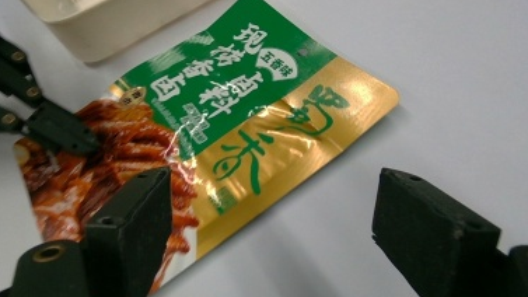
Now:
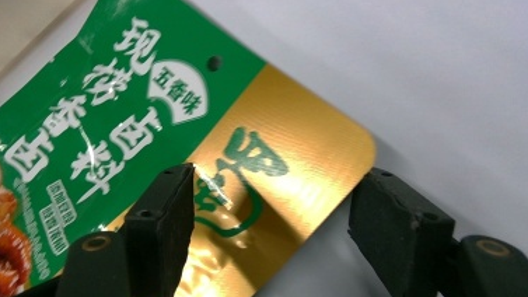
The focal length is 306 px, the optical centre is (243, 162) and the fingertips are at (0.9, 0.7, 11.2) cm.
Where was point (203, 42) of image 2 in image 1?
[296, 41]
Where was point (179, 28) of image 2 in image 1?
[280, 32]
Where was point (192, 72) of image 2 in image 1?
[287, 55]
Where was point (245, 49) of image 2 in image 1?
[324, 47]
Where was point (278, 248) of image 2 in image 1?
[342, 141]
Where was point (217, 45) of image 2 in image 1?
[305, 43]
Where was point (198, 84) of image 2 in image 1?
[291, 62]
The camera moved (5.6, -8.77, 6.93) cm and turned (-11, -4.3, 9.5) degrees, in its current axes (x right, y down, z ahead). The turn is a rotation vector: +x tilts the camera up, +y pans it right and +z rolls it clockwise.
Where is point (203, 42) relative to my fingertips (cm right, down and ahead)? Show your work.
In image 1: (296, 41)
Lens distortion: small
With the camera's turn undone = (296, 41) rotated by (11, 4.3, -9.5) degrees = (298, -46)
Disparity in x = 298 - 203 = 95 px
Pixels from centre = 298 - 243 = 55 px
Depth = (focal length · move right - pixels from centre · move ahead) / disparity = (306 · 5.6 - 55 · 6.93) / 95 = (1713.6 - 381.15) / 95 = 1332.45 / 95 = 14.0 cm
Right of the camera = (x - centre x) · depth / focal length = (203 - 243) · 14.0 / 306 = -1.8 cm
Down from the camera = (y - centre y) · depth / focal length = (42 - 162) · 14.0 / 306 = -5.5 cm
Offset = (right, down, depth) - fingertips = (-1.8, -5.5, 14.0) - (0.9, 0.7, 11.2) = (-2.7, -6.2, 2.8) cm
Would the fingertips close on that exact spot? no
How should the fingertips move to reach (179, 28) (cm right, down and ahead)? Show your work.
In image 1: (280, 32)
Lens distortion: small
With the camera's turn undone = (280, 32) rotated by (11, 4.3, -9.5) degrees = (279, -53)
Disparity in x = 279 - 179 = 100 px
Pixels from centre = 279 - 243 = 36 px
Depth = (focal length · move right - pixels from centre · move ahead) / disparity = (306 · 5.6 - 36 · 6.93) / 100 = (1713.6 - 249.48) / 100 = 1464.12 / 100 = 14.6 cm
Right of the camera = (x - centre x) · depth / focal length = (179 - 243) · 14.6 / 306 = -3.1 cm
Down from the camera = (y - centre y) · depth / focal length = (28 - 162) · 14.6 / 306 = -6.4 cm
Offset = (right, down, depth) - fingertips = (-3.1, -6.4, 14.6) - (0.9, 0.7, 11.2) = (-4.0, -7.1, 3.4) cm
Would the fingertips close on that exact spot? no
